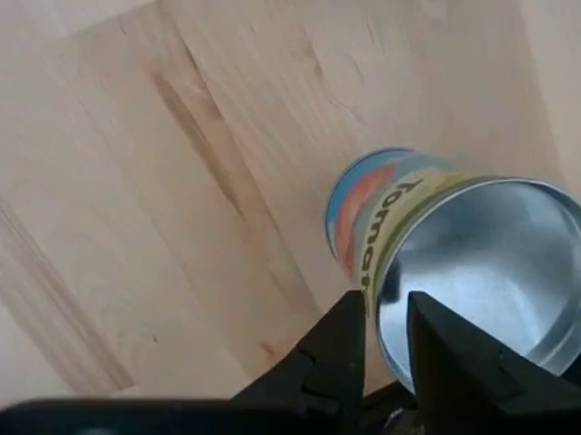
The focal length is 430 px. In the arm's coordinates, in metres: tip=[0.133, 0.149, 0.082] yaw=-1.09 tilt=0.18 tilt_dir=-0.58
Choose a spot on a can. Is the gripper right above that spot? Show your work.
Can: pixel (485, 239)
Where the gripper would land: (388, 304)
Gap right in the picture ≈ 0.028 m
Gap up in the picture ≈ 0.015 m
Picture right, in the arm's axes = (cos(yaw), sin(yaw)) = (cos(-1.09), sin(-1.09)) = (0.462, -0.887)
Picture up, in the arm's axes = (-sin(yaw), cos(yaw)) = (0.887, 0.462)
Move = gap right × picture right + gap up × picture up = 0.028 × (0.462, -0.887) + 0.015 × (0.887, 0.462) = (0.026, -0.018) m
Goal = tip + move = (0.133, 0.149) + (0.026, -0.018) = (0.159, 0.131) m
Length of the move = √(0.026² + (-0.018)²) = 0.032 m
Lined up (within 0.02 m)? 0.032 ≥ 0.02, so no
